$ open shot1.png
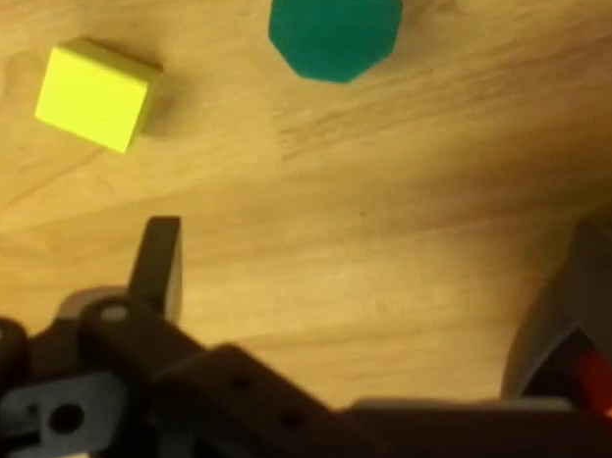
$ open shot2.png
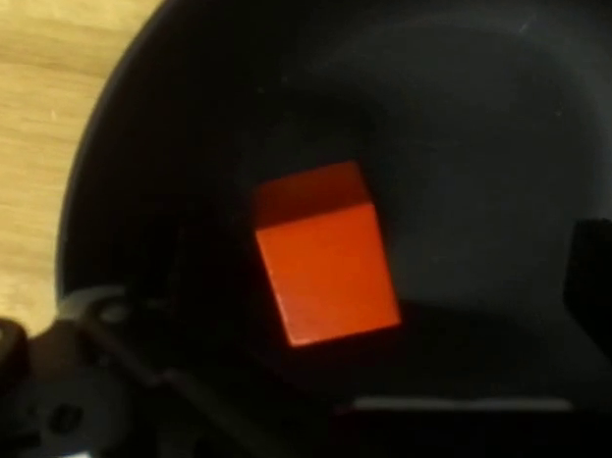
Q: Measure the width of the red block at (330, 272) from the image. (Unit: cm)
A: 2.8 centimeters
